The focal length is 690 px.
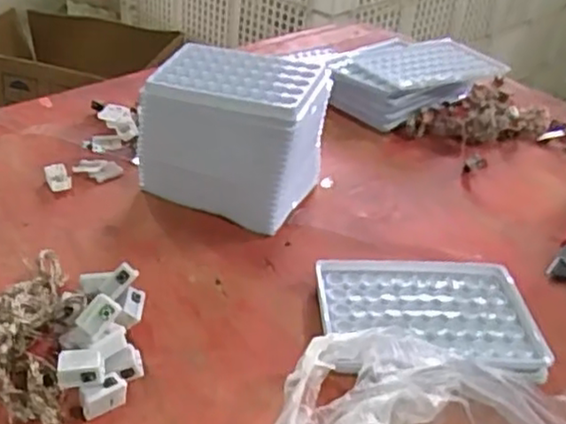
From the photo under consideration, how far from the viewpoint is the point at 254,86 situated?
525 millimetres

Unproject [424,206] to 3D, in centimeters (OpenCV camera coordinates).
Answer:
(11.4, -0.4, 60.2)

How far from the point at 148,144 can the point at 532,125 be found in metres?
0.388

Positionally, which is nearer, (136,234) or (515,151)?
(136,234)

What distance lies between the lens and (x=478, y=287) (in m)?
0.500

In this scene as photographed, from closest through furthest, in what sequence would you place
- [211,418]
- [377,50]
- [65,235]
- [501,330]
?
[211,418], [501,330], [65,235], [377,50]

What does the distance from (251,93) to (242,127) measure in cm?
2.7

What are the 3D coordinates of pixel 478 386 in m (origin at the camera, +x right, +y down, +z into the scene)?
(0.100, 0.092, 0.385)

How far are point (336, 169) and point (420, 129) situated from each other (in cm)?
11.7

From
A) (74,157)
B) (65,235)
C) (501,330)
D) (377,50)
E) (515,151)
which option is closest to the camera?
(501,330)

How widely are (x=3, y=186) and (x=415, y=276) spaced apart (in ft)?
1.136

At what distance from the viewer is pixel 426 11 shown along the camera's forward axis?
4.463 feet

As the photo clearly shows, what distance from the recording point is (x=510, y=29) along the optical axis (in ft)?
5.169

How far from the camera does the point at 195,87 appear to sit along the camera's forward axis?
52.6 cm

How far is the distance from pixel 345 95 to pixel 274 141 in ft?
0.639

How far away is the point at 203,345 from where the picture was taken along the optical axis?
45.1 centimetres

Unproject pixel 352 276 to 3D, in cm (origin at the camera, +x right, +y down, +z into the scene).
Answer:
(4.7, 4.6, 49.8)

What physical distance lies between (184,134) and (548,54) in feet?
4.715

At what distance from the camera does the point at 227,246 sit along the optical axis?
0.533 m

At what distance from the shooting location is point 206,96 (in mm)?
517

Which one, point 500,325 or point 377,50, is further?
point 377,50

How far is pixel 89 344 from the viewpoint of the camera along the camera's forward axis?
0.394 m

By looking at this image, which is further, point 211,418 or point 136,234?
point 136,234
